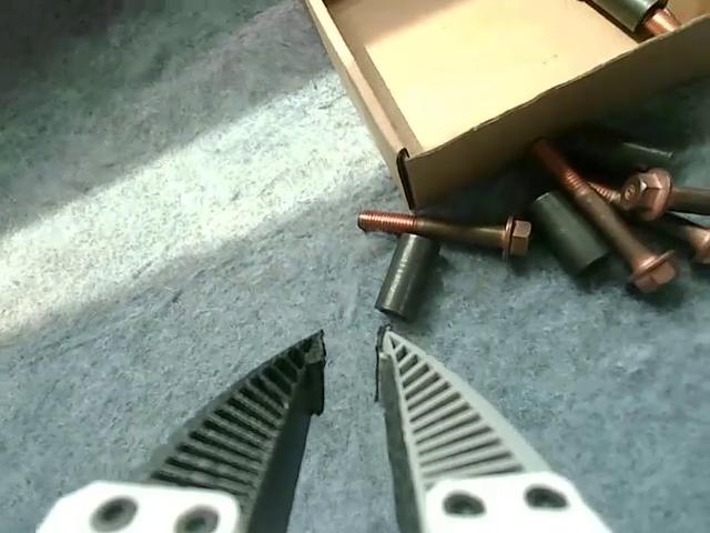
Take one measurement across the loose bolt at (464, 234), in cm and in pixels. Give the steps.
Real span ≈ 7.3 cm
Opposite edges: (362, 230), (529, 237)
Apparent span = √((529 - 362)² + (237 - 230)²) = 167 px
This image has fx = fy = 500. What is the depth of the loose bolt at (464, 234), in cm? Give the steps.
Distance = focal length · real span / apparent span = 500 · 7.3 / 167 = 21.9 cm
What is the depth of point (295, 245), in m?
0.240
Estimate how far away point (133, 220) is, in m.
0.269
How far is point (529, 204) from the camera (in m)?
0.217
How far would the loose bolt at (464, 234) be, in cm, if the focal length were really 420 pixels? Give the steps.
Distance = focal length · real span / apparent span = 420 · 7.3 / 167 = 18.4 cm
